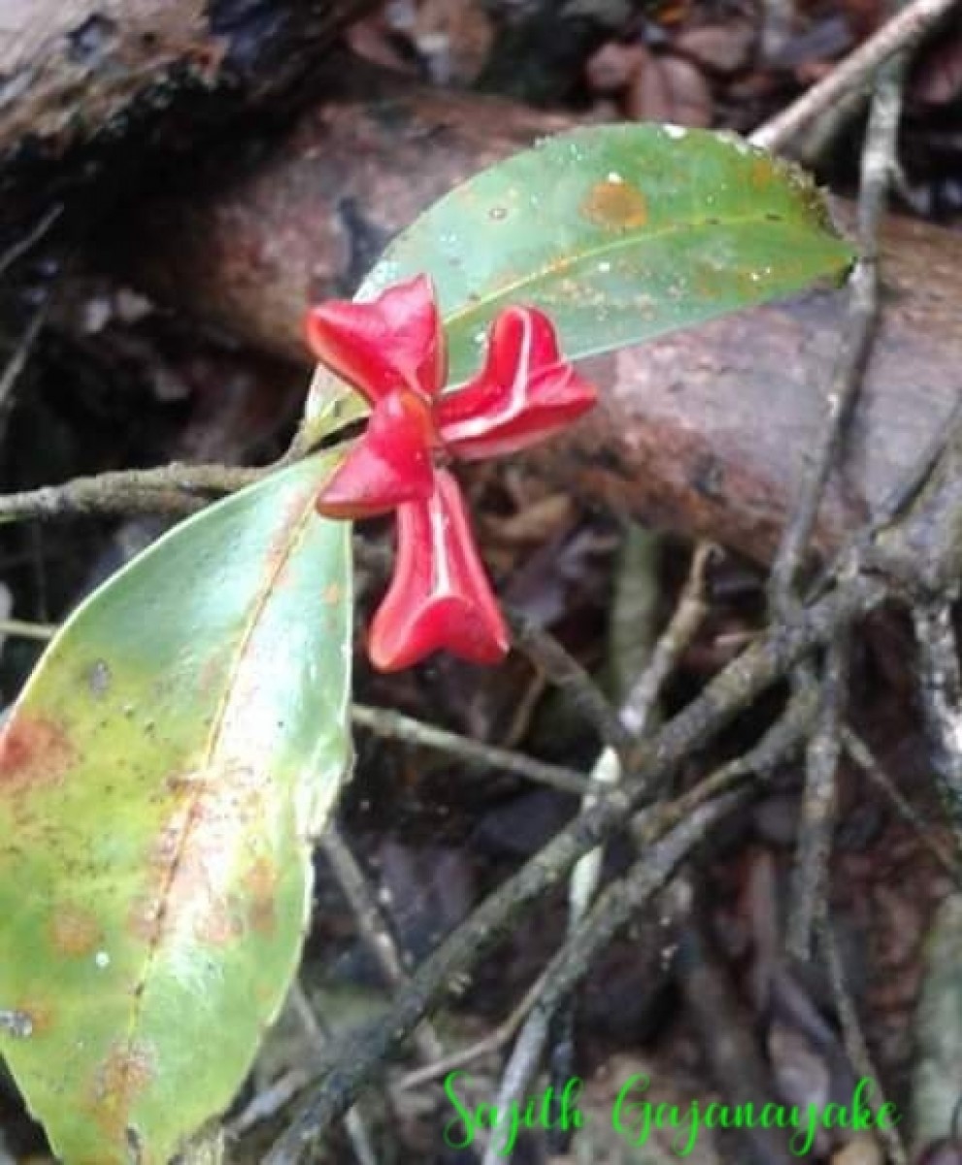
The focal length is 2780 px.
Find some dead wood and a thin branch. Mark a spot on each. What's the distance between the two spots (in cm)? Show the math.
Dead wood: pixel (654, 398), depth ≈ 49.4 cm
Thin branch: pixel (598, 790), depth ≈ 47.1 cm
Gap across the image ≈ 6.9 cm
Depth gap = 49.4 − 47.1 = 2.3 cm
Total distance = √(gap across the image² + depth gap²) = √(6.9² + 2.3²) = 7.3 cm
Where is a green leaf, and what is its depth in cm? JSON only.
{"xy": [611, 241], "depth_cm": 42.2}
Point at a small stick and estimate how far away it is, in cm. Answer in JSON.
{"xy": [854, 326], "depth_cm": 46.9}
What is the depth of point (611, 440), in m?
0.504
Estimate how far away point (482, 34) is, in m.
0.617
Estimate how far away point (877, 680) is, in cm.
54.4
